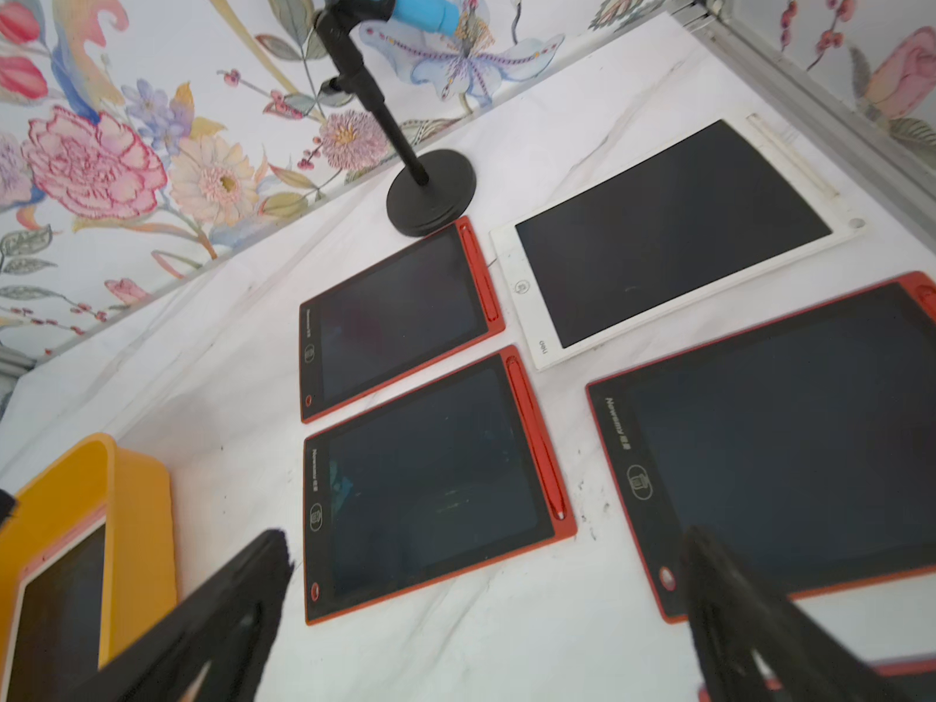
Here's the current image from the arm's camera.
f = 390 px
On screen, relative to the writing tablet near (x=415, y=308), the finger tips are lower.
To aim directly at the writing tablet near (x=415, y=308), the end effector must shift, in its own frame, down.
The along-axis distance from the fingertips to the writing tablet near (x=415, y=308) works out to 307 millimetres.
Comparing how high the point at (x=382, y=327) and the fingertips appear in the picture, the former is higher.
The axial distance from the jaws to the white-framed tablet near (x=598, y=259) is 277 millimetres.
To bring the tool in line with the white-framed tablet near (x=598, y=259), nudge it right.
